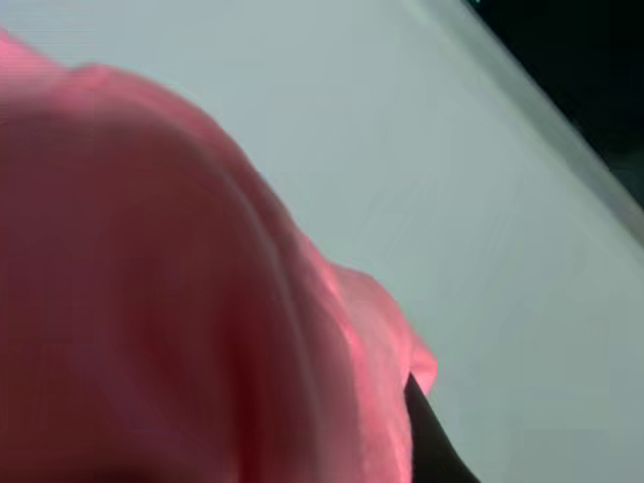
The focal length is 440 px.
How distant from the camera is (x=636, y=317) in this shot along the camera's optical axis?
1.276 ft

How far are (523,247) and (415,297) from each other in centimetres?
10.3

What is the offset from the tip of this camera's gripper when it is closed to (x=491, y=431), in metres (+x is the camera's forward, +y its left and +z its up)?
(0.399, -0.192, -0.189)

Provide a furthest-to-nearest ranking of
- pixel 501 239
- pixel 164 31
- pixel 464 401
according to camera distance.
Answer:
pixel 464 401 > pixel 501 239 > pixel 164 31

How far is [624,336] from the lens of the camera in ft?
1.319

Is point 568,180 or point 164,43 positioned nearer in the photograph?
point 164,43

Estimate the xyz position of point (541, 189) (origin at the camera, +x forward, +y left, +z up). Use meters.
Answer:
(0.325, -0.170, 0.040)

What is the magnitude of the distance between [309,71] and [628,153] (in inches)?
10.44

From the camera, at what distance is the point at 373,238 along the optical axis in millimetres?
360

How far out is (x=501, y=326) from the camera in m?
0.404

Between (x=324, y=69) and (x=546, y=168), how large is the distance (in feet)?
0.590

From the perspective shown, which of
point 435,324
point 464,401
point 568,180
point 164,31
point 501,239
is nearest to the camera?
point 164,31

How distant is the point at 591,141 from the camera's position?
1.082 feet

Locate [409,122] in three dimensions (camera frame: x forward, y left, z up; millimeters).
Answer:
(305, -63, 84)

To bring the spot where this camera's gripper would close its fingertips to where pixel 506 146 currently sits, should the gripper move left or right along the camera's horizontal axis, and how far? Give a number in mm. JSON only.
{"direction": "right", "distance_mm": 128}

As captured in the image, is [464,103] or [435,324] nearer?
[464,103]

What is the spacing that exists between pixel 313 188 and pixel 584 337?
303 mm

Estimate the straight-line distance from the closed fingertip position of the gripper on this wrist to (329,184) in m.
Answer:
0.253

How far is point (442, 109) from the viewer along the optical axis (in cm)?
29.8

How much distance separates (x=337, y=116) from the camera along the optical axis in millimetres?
306

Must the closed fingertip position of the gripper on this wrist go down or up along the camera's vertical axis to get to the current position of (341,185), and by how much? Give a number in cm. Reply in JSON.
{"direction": "up", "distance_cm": 7.7}

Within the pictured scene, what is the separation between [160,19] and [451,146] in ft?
0.692

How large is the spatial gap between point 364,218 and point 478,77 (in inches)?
5.22

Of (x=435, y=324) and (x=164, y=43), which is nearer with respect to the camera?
(x=164, y=43)

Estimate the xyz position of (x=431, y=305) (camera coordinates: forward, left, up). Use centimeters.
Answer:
(39.5, -10.1, -5.9)

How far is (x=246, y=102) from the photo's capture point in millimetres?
307

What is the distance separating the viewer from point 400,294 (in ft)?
1.281
